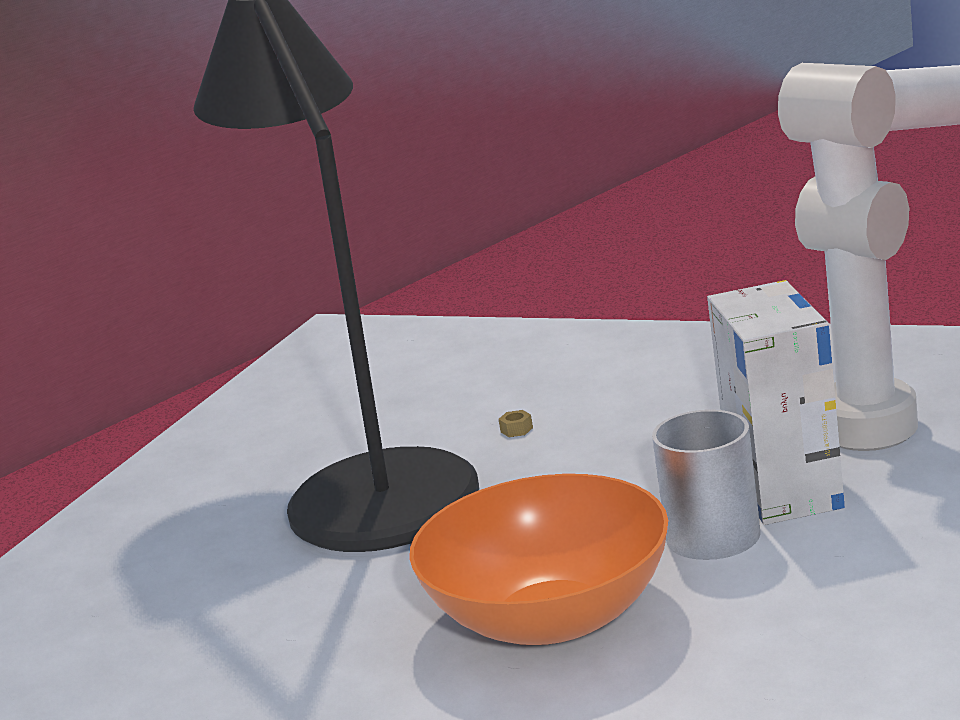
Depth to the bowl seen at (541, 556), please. Approximately 125 cm
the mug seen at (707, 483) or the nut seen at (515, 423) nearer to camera The mug
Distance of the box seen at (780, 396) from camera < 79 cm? No
